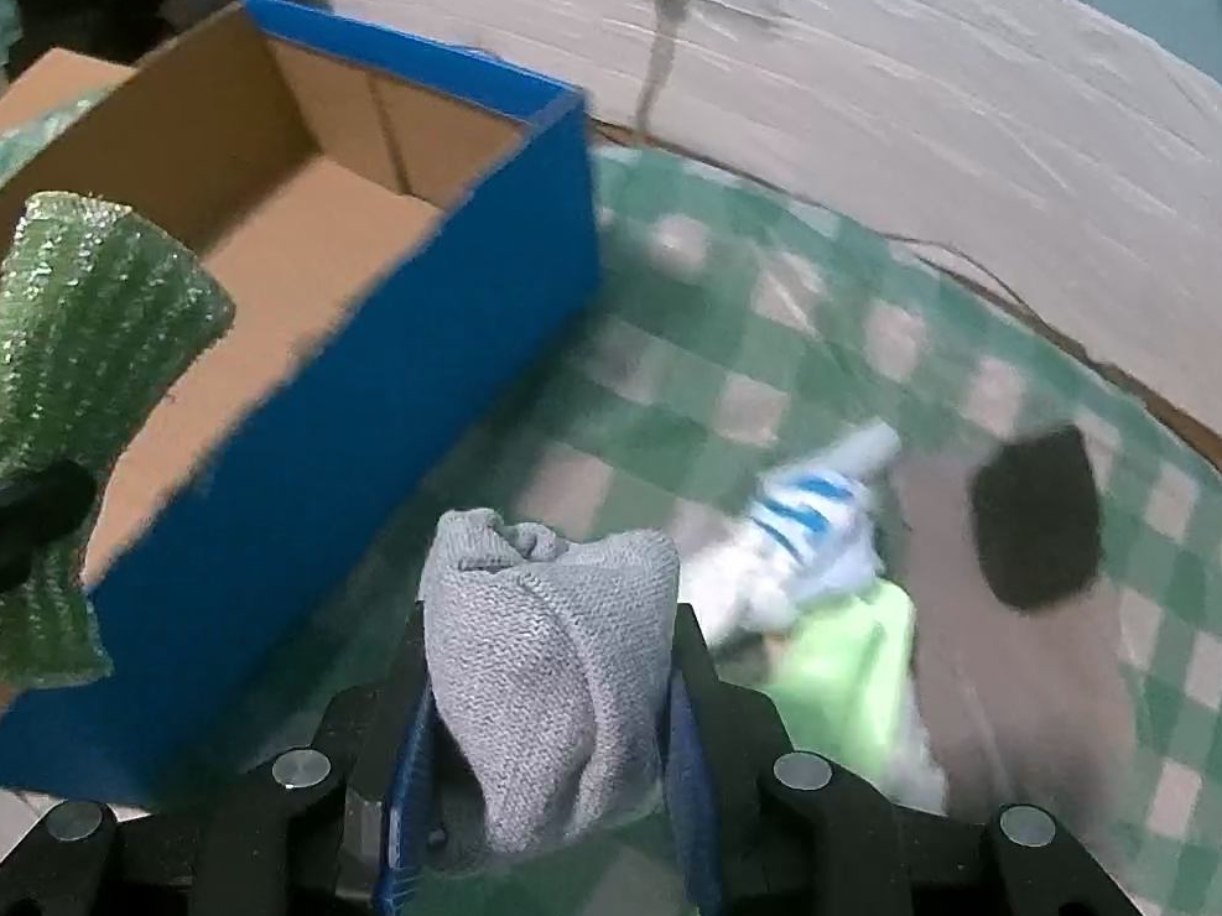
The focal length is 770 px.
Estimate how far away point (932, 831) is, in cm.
6.8
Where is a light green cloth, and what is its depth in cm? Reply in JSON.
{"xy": [104, 307], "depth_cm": 13.4}
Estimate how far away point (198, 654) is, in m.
0.229
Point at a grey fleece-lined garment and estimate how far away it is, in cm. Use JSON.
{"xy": [545, 638], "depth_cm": 8.9}
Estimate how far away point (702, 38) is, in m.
0.764
